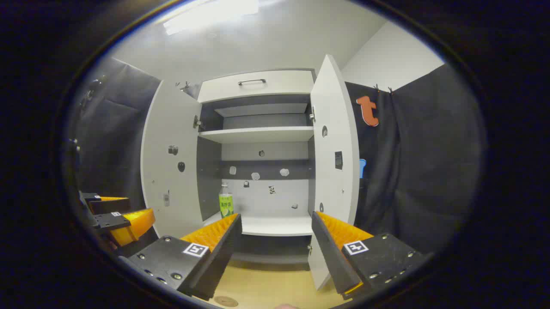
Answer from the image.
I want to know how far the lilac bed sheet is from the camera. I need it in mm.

Can't see any lilac bed sheet

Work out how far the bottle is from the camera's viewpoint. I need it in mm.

563 mm

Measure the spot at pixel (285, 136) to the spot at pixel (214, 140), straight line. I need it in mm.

360 mm

